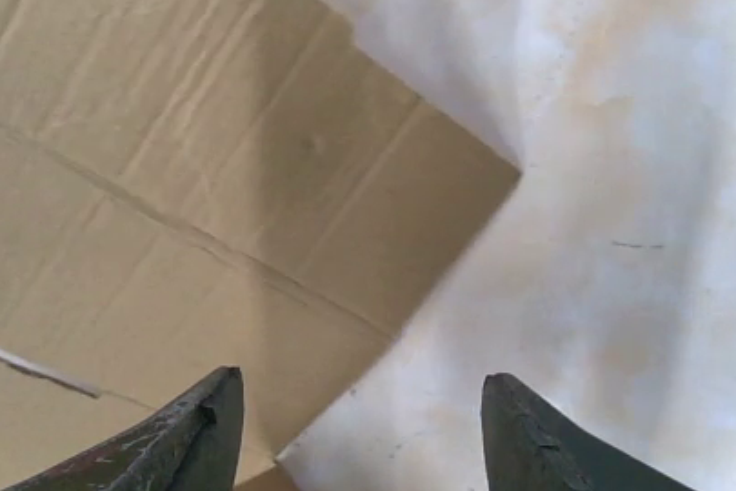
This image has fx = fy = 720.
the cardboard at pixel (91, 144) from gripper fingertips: 8.0 centimetres.
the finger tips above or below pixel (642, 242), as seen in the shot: Below.
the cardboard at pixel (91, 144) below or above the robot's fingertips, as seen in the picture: Above.
